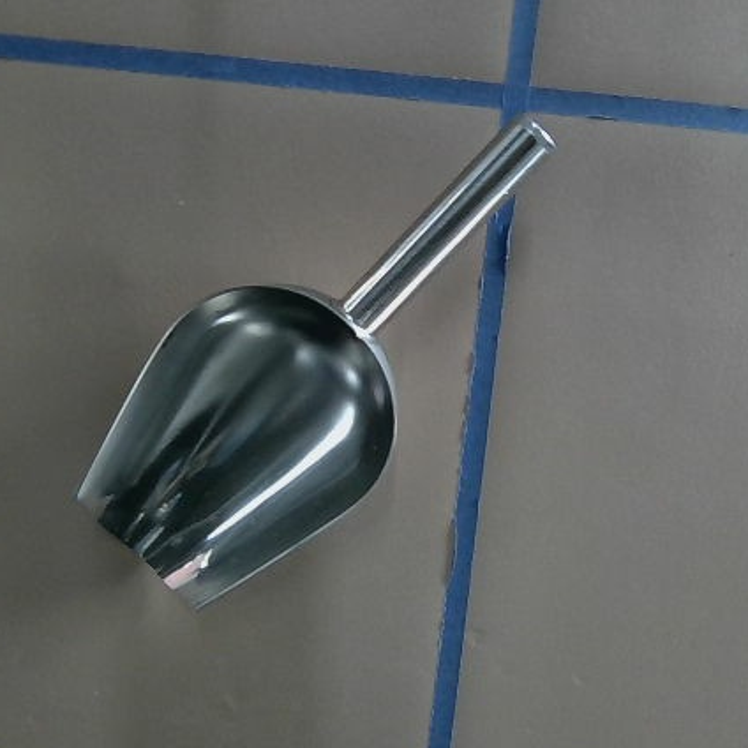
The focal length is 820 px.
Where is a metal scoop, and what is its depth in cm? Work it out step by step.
Pixel: (251, 433)
Edge pixels: (130, 547), (544, 133)
Apparent size = sqrt((544 - 130)**2 + (547 - 133)**2) = 585 px
Physical size ~ 23.3 cm
Depth = focal length * physical size / apparent size = 820 * 23.3 / 585 = 32.7 cm
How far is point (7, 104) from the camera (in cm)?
33.7
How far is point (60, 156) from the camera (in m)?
0.338
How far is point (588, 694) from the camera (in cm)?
35.3
